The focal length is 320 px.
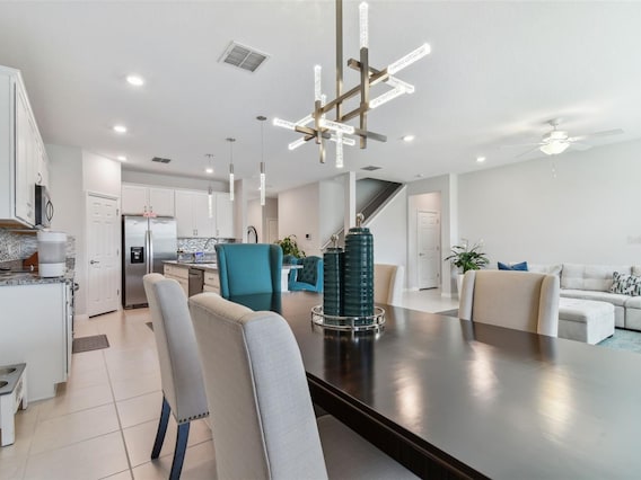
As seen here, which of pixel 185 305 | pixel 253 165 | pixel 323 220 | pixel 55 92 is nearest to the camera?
pixel 185 305

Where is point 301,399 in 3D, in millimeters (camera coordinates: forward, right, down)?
(658, -39, 325)

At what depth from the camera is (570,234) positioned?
5.82 meters

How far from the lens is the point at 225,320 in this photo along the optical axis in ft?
2.15

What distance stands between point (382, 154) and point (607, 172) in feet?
11.8

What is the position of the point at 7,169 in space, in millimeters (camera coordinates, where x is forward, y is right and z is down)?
(2186, -2217, -499)

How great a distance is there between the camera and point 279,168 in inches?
251

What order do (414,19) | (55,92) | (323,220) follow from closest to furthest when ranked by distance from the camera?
(414,19), (55,92), (323,220)

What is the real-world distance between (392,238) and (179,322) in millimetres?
7199

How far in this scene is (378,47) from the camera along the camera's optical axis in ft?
8.35

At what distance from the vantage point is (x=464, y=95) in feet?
11.3

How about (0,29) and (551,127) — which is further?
(551,127)

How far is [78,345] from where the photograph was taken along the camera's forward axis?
11.7 ft

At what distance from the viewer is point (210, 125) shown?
4.08 m

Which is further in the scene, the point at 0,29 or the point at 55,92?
the point at 55,92

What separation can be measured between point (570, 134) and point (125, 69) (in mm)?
5629

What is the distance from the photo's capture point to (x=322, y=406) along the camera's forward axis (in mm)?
858

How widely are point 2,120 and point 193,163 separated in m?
3.85

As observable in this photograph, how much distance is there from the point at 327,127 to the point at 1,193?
2.30 metres

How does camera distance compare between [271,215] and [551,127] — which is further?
[271,215]

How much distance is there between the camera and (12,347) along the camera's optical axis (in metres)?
2.16

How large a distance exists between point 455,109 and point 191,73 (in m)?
2.89

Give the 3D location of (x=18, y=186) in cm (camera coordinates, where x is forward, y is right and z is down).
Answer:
(234, -228, -40)
